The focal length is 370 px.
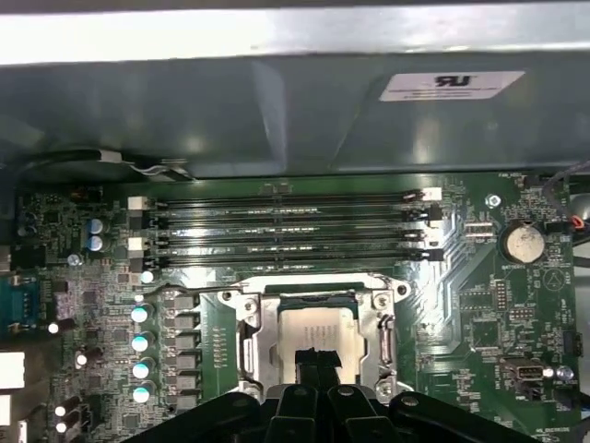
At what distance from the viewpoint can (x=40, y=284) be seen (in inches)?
7.83

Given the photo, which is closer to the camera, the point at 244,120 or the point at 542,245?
the point at 244,120

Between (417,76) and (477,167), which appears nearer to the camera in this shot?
(417,76)

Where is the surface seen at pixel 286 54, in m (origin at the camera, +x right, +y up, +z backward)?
(-0.002, 0.036, -0.076)

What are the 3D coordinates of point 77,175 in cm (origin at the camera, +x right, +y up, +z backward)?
(-10.9, 2.5, -18.1)

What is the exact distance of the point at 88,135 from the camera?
0.434ft

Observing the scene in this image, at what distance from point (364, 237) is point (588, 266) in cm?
14.1

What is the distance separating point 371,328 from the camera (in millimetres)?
192

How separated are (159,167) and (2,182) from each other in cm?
6.6

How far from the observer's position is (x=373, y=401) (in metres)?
0.111

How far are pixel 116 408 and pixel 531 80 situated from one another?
23.3cm

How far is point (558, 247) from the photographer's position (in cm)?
20.1

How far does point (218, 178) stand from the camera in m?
0.203

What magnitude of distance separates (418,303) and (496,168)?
0.086 m

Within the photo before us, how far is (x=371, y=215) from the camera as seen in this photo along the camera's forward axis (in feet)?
0.652

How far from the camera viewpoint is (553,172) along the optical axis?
0.198 meters

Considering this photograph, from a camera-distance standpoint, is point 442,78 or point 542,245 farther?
point 542,245

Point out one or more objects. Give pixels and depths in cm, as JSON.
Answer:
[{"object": "cpu", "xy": [313, 329], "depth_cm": 19.0}]
